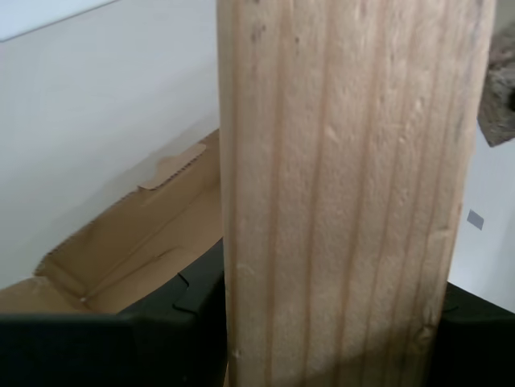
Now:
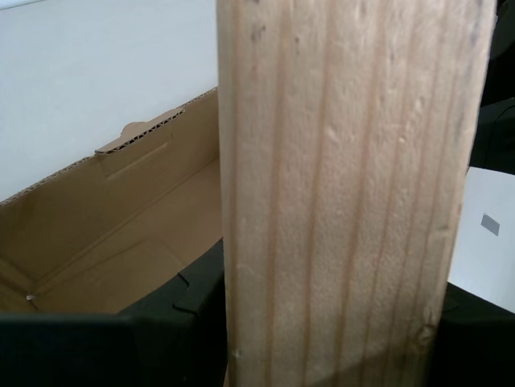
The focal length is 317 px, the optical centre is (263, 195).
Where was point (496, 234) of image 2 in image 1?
[480, 228]
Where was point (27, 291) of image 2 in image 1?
[82, 295]
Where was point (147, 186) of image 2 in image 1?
[173, 202]
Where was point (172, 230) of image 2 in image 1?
[195, 237]
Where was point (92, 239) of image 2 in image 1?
[130, 248]
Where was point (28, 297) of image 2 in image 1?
[82, 300]
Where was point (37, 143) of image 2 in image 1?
[73, 163]
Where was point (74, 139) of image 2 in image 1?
[104, 158]
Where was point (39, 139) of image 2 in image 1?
[74, 159]
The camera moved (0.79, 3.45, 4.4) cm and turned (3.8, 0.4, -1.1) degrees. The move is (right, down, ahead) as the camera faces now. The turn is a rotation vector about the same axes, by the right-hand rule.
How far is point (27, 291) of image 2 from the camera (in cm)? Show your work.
Match in image 1: (82, 295)
Lens distortion: small
Without the rotation = (82, 295) rotated by (-3.8, -0.4, 1.1) degrees = (73, 315)
Parallax in x = 73 - 27 = 46 px
Pixels from centre = 73 - 263 = -190 px
Depth = (focal length * move right - pixels from centre * move ahead) / parallax = (317 * 0.79 - (-190) * 4.4) / 46 = (250.43 - (-836)) / 46 = 1086.43 / 46 = 23.6 cm
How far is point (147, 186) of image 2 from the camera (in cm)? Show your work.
Match in image 1: (173, 202)
Lens distortion: small
Without the rotation = (173, 202) rotated by (-3.8, -0.4, 1.1) degrees = (170, 221)
Parallax in y = 221 - 186 = 35 px
Pixels from centre = 221 - 195 = 26 px
Depth = (focal length * move down - pixels from centre * move ahead) / parallax = (317 * 3.45 - 26 * 4.4) / 35 = (1093.65 - 114.4) / 35 = 979.25 / 35 = 28.0 cm
